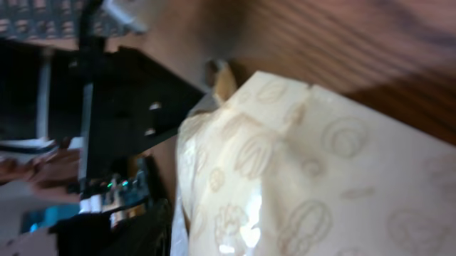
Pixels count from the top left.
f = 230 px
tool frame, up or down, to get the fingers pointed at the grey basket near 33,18 Up.
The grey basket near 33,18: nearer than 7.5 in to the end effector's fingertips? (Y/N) N.
